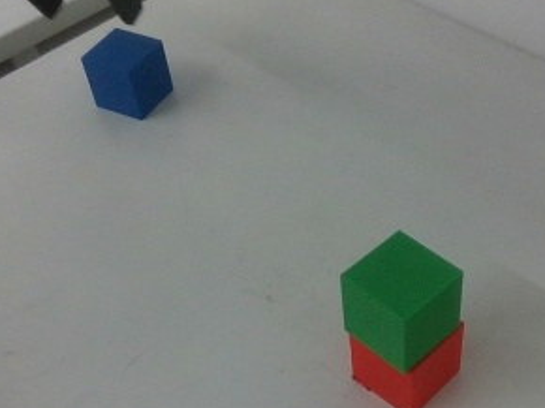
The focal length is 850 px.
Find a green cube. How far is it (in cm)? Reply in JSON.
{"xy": [401, 286], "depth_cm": 46.8}
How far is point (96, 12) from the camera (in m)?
0.905
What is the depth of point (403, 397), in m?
0.517
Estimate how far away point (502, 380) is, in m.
0.546
